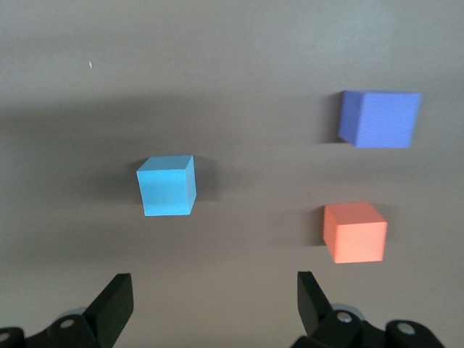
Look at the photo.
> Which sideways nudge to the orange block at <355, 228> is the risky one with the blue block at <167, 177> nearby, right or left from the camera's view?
left
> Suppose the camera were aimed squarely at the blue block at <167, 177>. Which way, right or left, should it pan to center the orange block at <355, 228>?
right
